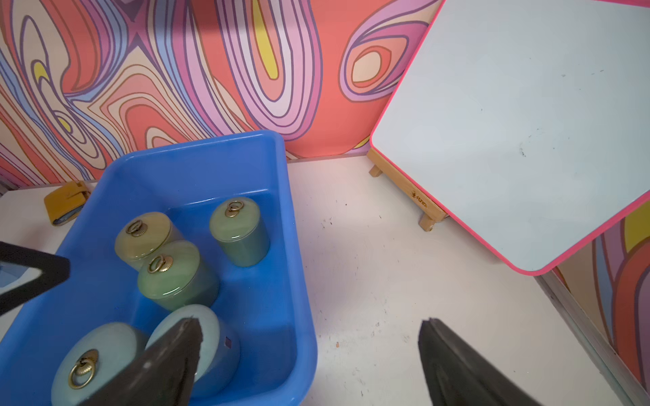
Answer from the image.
Which is closer to your fingertips, the green canister @ (177,281) or the wooden stand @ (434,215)? The green canister
Should the end effector go left or right so it's aligned with the tea canister @ (238,229)? Left
